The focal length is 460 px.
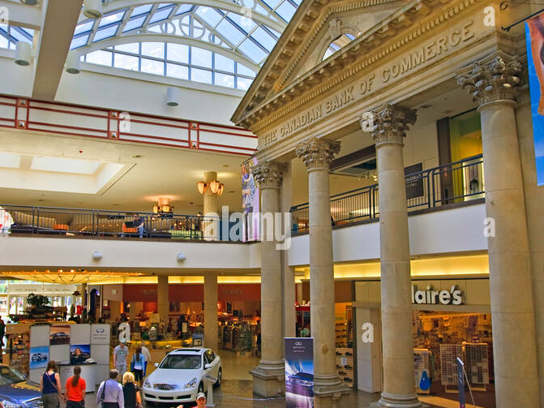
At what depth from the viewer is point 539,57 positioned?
864 centimetres

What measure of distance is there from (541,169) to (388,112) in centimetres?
404

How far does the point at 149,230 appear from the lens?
64.6 feet

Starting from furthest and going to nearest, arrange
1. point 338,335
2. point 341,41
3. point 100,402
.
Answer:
point 338,335 → point 341,41 → point 100,402

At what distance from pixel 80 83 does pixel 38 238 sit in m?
6.47

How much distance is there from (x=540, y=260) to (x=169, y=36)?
16208mm

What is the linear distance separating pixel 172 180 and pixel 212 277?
5.98 m

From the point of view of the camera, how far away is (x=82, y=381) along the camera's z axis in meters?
9.60

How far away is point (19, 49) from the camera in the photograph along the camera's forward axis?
50.0 ft

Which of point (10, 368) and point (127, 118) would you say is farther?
point (127, 118)

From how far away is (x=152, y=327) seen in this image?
2255cm

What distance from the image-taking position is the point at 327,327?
42.4 feet

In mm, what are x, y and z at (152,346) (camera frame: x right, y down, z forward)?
(-5539, 6591, 20046)

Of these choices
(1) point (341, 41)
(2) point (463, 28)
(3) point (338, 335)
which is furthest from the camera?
(3) point (338, 335)

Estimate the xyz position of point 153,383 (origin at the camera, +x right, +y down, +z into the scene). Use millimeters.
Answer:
(-3369, 5095, 12232)

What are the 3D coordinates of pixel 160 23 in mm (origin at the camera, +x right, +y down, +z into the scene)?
(-5065, -7953, 21617)

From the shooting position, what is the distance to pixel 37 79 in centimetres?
1538

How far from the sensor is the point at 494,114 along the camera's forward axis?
9.52 metres

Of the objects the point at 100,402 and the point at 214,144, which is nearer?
the point at 100,402

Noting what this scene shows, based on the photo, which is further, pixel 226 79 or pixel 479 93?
pixel 226 79

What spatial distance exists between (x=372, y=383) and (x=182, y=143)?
12175mm

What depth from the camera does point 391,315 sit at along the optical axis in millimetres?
10672

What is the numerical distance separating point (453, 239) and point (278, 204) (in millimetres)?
6960
